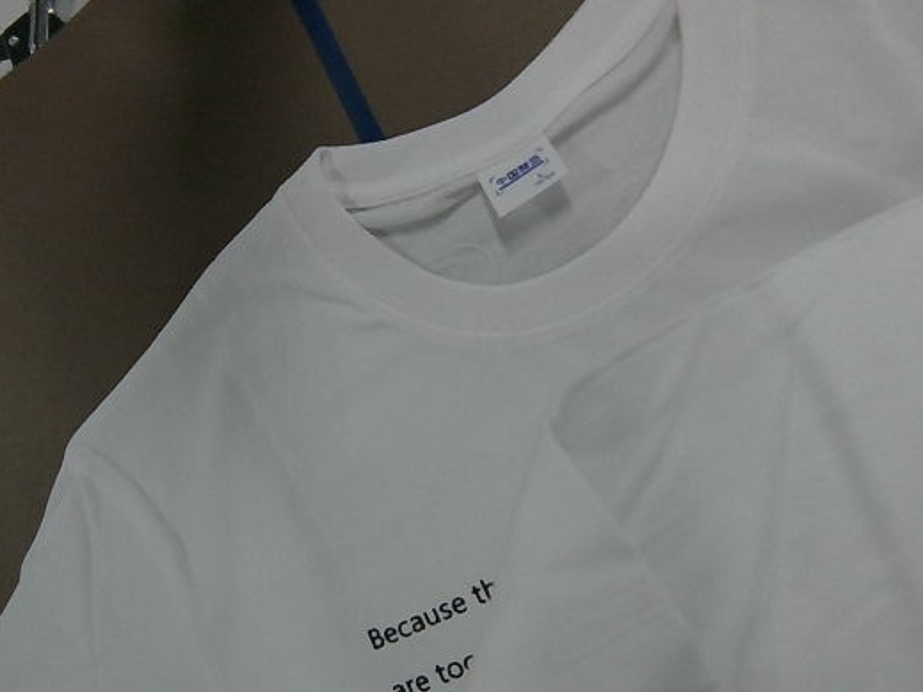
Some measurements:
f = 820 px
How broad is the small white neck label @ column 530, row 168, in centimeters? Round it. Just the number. 2
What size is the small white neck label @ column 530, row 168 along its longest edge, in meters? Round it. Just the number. 0.03
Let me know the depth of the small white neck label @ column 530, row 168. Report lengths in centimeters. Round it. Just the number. 33
